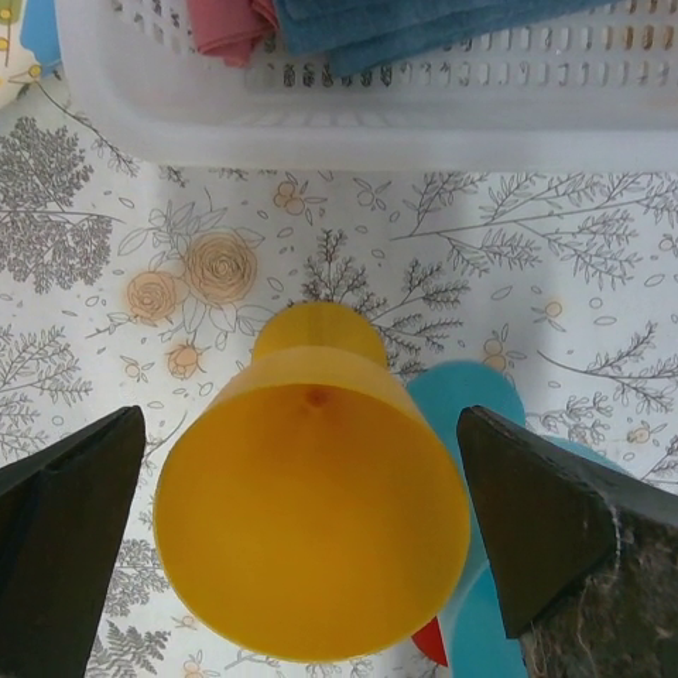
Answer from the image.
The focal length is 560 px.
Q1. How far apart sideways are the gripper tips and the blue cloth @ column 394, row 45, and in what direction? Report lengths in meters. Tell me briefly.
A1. It comes to 0.041 m right.

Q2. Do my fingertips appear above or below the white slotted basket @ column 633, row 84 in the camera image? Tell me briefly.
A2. The fingertips appear below the white slotted basket @ column 633, row 84 in the camera image.

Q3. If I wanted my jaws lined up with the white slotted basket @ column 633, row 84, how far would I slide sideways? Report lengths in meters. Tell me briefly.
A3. Close to 0.158 m right.

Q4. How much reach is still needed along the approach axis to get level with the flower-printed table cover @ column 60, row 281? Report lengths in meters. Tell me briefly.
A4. 0.138 m.

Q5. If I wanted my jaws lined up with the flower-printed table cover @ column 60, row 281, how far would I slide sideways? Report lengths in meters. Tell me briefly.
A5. Around 0.133 m left.

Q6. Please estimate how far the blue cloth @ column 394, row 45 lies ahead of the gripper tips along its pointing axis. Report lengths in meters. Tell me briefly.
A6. Looks like 0.186 m.

